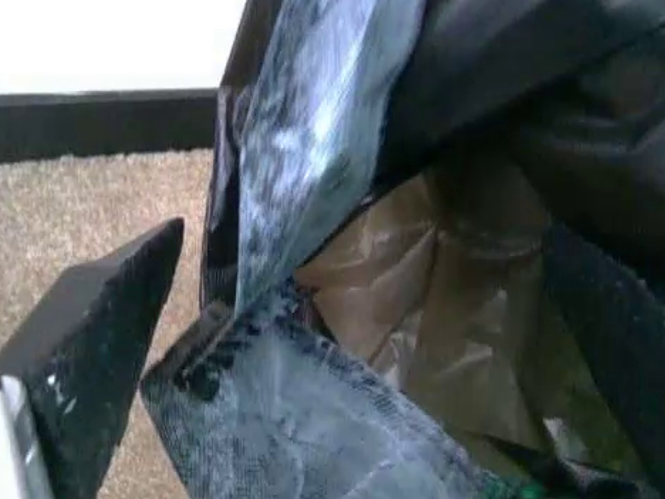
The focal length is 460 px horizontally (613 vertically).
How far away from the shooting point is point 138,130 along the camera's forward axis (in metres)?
0.459

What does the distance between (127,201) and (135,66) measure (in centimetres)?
9.7

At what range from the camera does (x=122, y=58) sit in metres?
0.423

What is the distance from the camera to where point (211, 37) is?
442 mm

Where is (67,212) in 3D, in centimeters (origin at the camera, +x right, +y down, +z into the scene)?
(-24.0, -2.5, 41.0)

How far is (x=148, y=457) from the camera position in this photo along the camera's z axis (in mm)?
314

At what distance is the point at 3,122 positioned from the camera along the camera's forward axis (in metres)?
0.404

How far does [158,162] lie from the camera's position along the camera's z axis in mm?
468

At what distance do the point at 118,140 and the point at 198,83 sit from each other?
0.090m

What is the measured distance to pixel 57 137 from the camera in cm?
42.9

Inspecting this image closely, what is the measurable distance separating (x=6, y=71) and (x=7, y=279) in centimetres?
14.0

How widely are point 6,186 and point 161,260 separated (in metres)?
0.385

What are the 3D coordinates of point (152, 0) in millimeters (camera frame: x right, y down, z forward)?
(-161, -166, 403)

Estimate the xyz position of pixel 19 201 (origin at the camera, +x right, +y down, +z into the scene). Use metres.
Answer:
(-0.281, -0.032, 0.403)

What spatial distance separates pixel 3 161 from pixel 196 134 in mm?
178

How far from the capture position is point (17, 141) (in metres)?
0.417

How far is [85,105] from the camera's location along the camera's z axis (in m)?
0.426
